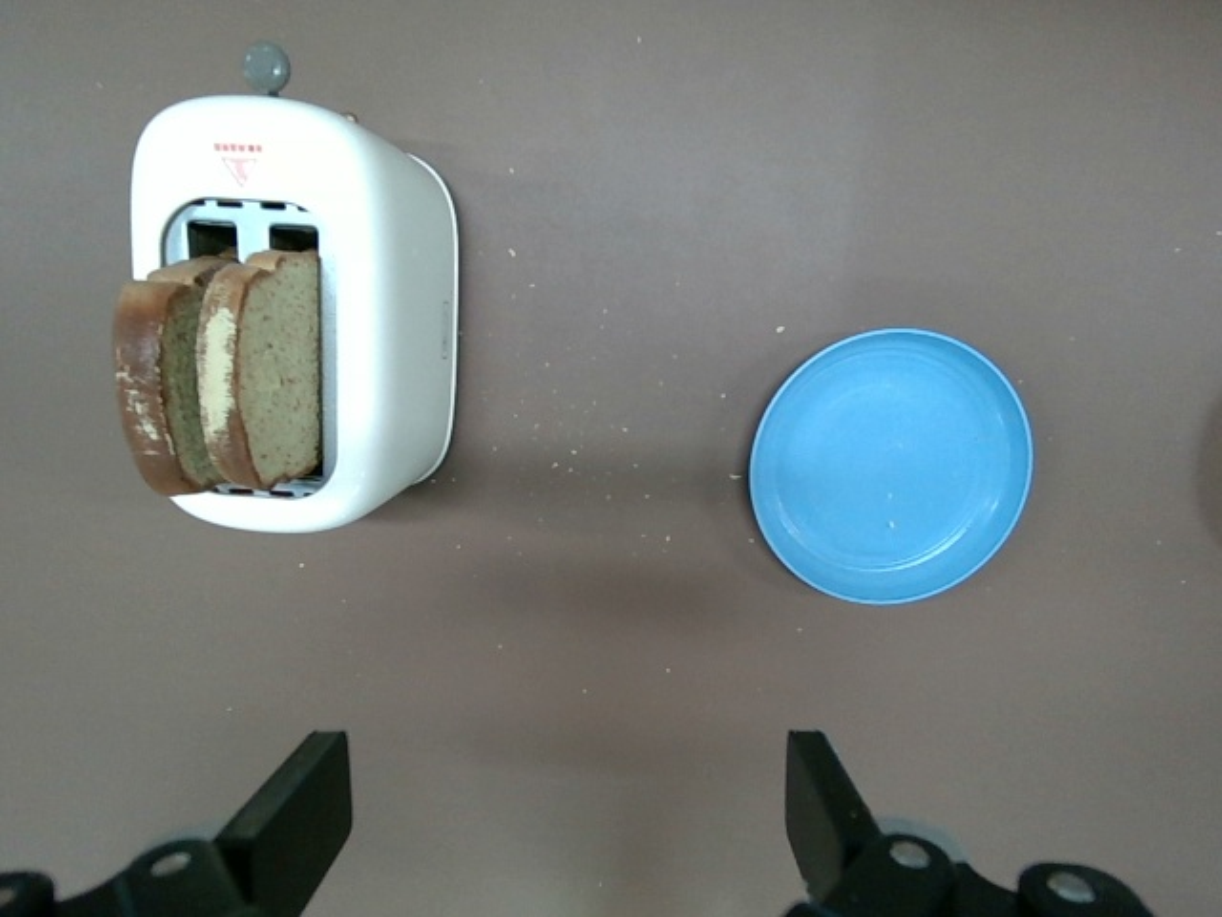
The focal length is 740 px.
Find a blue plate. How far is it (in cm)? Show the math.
Position in the image: (892, 447)
Edge pixels: (751, 466), (1032, 466)
Span in the image = 1032 - 751 = 281 px
Actual span: about 19.7 cm
Depth = focal length * actual span / span in the image = 740 * 19.7 / 281 = 51.9 cm
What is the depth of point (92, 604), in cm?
58.2
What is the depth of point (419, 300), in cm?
43.1
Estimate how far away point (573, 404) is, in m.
0.540
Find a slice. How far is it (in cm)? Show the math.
Position in the image: (159, 306)
Edge pixels: (162, 493), (174, 266)
Span in the image = sqrt((174 - 162)^2 + (493 - 266)^2) = 227 px
Actual span: about 10.2 cm
Depth = focal length * actual span / span in the image = 740 * 10.2 / 227 = 33.3 cm
